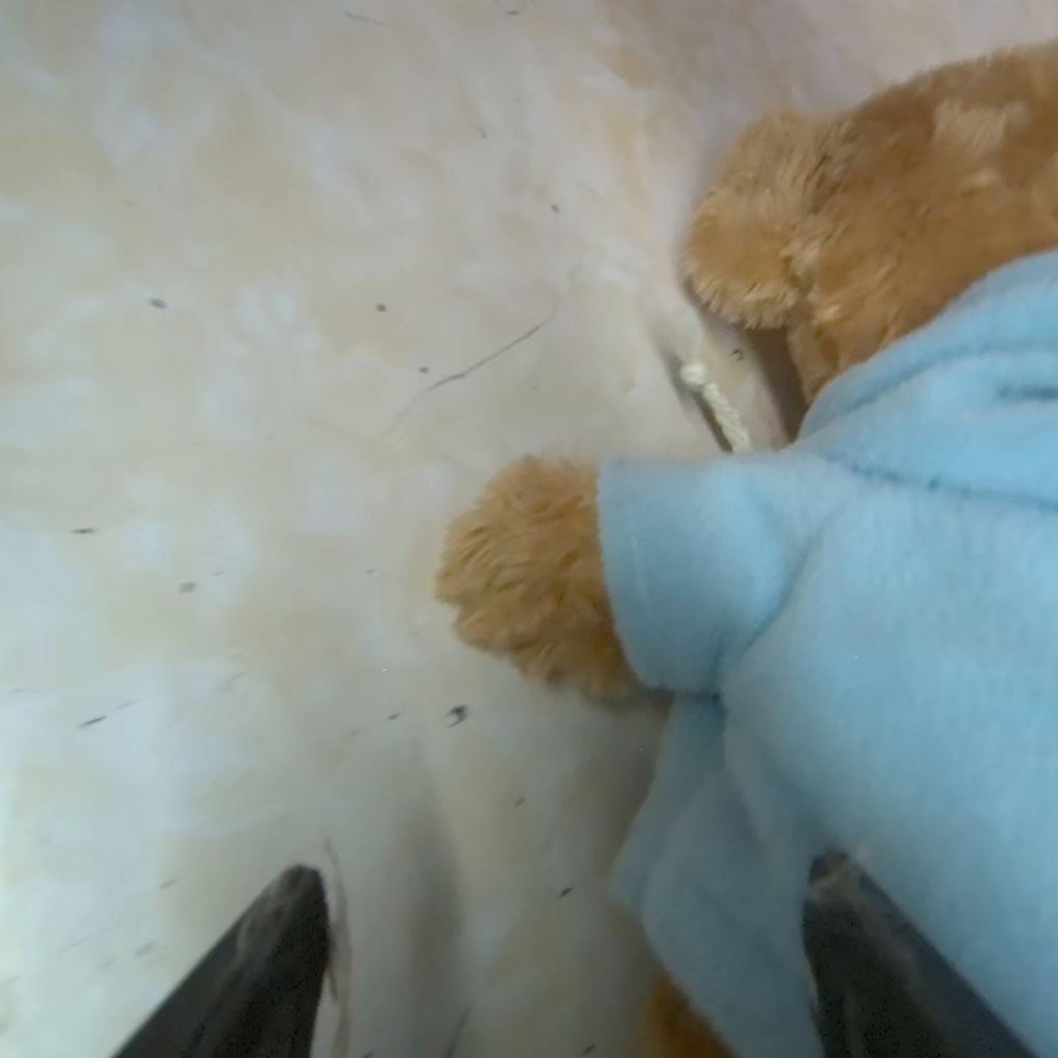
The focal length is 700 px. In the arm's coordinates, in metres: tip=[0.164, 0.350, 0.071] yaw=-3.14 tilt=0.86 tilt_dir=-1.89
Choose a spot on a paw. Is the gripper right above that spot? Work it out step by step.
Paw: at (519, 564)
Spot straight below the gripper: (457, 848)
Offset right in the picture ≈ 0.009 m
Offset up in the picture ≈ 0.054 m
Picture right, in the arm's axes = (cos(yaw), sin(yaw)) = (cos(-3.14), sin(-3.14)) = (-1.000, -0.002)
Picture up, in the arm's axes = (-sin(yaw), cos(yaw)) = (0.002, -1.000)
Move = offset right × picture right + offset up × picture up = 0.009 × (-1.000, -0.002) + 0.054 × (0.002, -1.000) = (-0.009, -0.054) m
Goal = tip + move = (0.164, 0.350) + (-0.009, -0.054) = (0.155, 0.296) m
Length of the move = √((-0.009)² + (-0.054)²) = 0.055 m
Lined up (within 0.02 m)? 0.055 ≥ 0.02, so no
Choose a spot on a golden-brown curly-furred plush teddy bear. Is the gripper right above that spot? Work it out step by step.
Golden-brown curly-furred plush teddy bear: at (1026, 151)
Spot straight below the gripper: (457, 848)
Offset right in the picture ≈ 0.087 m
Offset up in the picture ≈ 0.120 m
Picture right, in the arm's axes = (cos(yaw), sin(yaw)) = (cos(-3.14), sin(-3.14)) = (-1.000, -0.002)
Picture up, in the arm's axes = (-sin(yaw), cos(yaw)) = (0.002, -1.000)
Move = offset right × picture right + offset up × picture up = 0.087 × (-1.000, -0.002) + 0.120 × (0.002, -1.000) = (-0.087, -0.120) m
Goal = tip + move = (0.164, 0.350) + (-0.087, -0.120) = (0.077, 0.230) m
Length of the move = √((-0.087)² + (-0.120)²) = 0.148 m
Lined up (within 0.02 m)? 0.148 ≥ 0.02, so no
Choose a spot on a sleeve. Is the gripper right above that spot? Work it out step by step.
Sleeve: at (720, 577)
Spot straight below the gripper: (457, 848)
Offset right in the picture ≈ 0.025 m
Offset up in the picture ≈ 0.041 m
Picture right, in the arm's axes = (cos(yaw), sin(yaw)) = (cos(-3.14), sin(-3.14)) = (-1.000, -0.002)
Picture up, in the arm's axes = (-sin(yaw), cos(yaw)) = (0.002, -1.000)
Move = offset right × picture right + offset up × picture up = 0.025 × (-1.000, -0.002) + 0.041 × (0.002, -1.000) = (-0.025, -0.041) m
Goal = tip + move = (0.164, 0.350) + (-0.025, -0.041) = (0.139, 0.309) m
Length of the move = √((-0.025)² + (-0.041)²) = 0.048 m
Lined up (within 0.02 m)? 0.048 ≥ 0.02, so no
